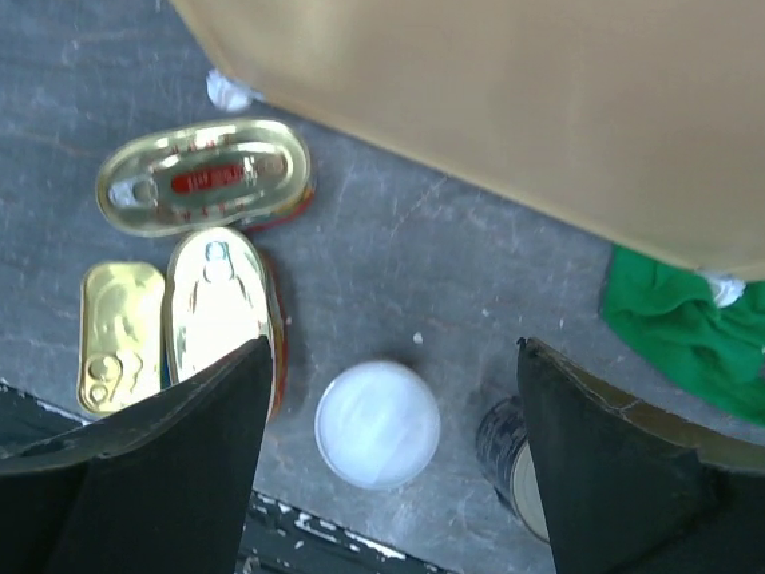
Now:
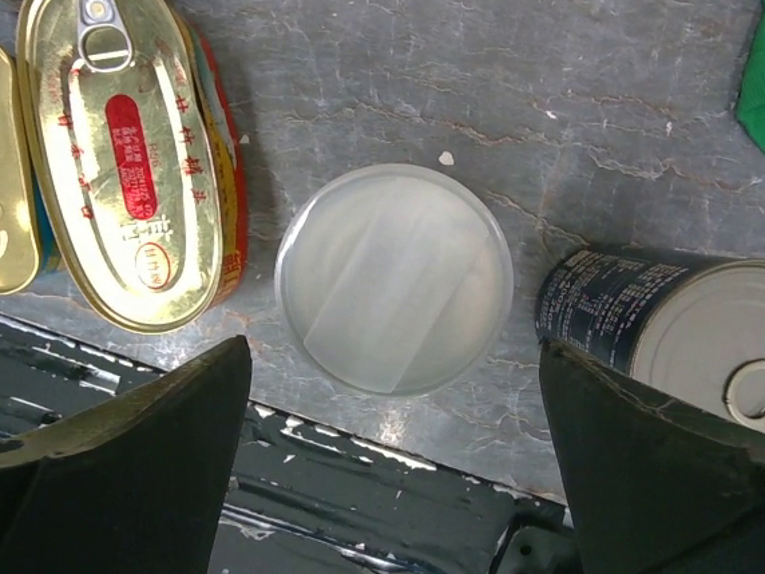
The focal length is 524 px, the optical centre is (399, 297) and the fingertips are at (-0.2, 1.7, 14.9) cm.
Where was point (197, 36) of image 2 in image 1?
[266, 259]
